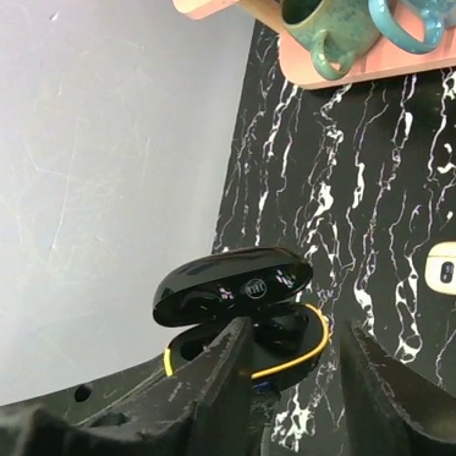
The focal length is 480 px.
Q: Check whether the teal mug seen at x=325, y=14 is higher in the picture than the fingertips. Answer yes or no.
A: Yes.
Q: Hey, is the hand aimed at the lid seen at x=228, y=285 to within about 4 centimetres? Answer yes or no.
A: Yes
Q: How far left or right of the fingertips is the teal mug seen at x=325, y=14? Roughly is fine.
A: Maybe 3 centimetres to the right.
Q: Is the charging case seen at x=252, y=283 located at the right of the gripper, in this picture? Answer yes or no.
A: No
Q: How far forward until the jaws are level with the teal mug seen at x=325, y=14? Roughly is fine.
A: Close to 41 centimetres.
